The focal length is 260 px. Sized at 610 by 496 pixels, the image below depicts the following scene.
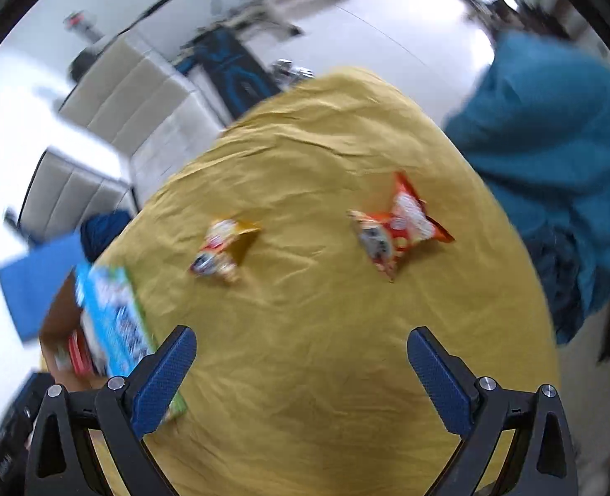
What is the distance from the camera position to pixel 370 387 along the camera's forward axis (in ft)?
0.80

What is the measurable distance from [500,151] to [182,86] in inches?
38.46

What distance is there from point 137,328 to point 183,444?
216 mm

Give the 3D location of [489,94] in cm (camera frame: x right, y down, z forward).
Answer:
(28.3, -23.7, 25.9)

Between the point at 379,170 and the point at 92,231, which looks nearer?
the point at 379,170

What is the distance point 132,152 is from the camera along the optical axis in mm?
808

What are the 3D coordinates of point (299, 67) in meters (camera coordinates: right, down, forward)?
(-0.025, -1.007, 1.166)

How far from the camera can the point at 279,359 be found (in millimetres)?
280

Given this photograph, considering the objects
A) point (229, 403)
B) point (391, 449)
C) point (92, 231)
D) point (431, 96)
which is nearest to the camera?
point (391, 449)

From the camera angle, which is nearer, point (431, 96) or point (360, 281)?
point (360, 281)

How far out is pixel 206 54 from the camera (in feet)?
3.69

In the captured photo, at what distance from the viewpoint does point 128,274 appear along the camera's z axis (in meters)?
0.33

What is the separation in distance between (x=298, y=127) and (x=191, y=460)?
547 mm

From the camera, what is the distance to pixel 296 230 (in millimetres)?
285

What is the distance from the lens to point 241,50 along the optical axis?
1068mm

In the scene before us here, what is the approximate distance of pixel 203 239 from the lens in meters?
0.32

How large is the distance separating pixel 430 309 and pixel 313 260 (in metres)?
0.14

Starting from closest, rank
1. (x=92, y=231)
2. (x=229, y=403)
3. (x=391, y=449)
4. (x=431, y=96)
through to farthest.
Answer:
(x=391, y=449) → (x=229, y=403) → (x=92, y=231) → (x=431, y=96)

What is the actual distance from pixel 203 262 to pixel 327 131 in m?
0.21

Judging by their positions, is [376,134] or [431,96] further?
[431,96]

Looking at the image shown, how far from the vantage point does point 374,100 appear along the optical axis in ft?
0.91

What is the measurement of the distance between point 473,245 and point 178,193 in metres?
0.39

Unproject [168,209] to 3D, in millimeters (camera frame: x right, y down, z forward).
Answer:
(-200, -58, 336)
